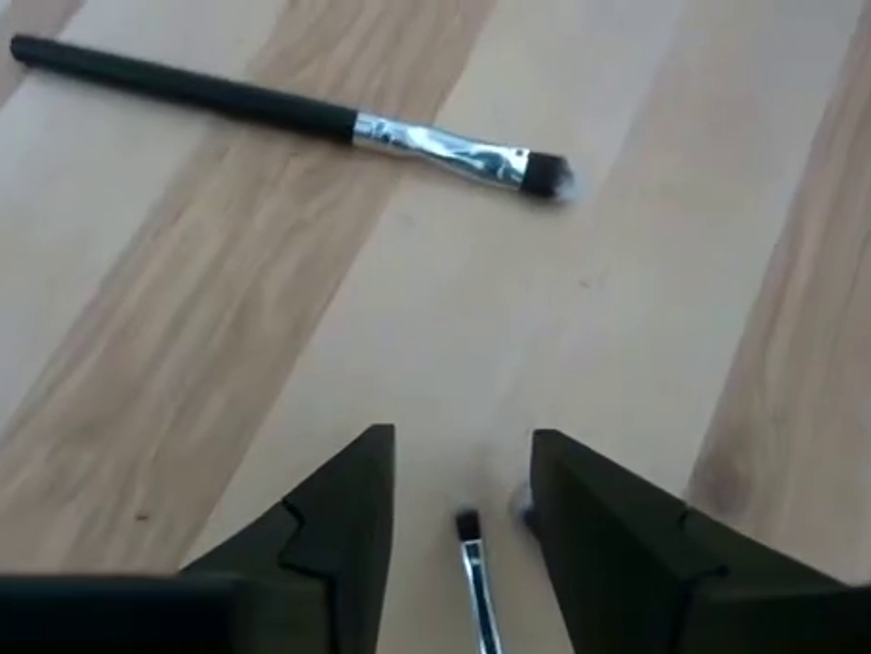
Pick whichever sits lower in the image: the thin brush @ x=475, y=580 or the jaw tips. The thin brush @ x=475, y=580.
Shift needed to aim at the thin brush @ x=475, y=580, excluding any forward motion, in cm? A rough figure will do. Right: 0 cm / down: 3 cm.
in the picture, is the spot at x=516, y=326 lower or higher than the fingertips Higher.
